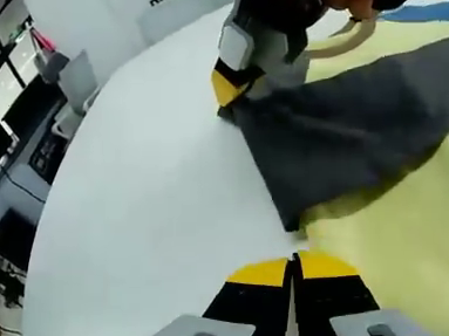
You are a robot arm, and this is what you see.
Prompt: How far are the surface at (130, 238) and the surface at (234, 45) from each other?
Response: 16.9 centimeters.

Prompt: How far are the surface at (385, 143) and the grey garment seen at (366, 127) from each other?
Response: 1.9 centimeters.

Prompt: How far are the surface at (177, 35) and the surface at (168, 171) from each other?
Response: 69.9 centimeters.

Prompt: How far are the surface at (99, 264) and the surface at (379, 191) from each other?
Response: 23.0 centimeters.

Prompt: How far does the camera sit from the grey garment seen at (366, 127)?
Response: 14.3 centimeters.

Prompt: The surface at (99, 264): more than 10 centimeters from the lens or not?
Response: Yes.

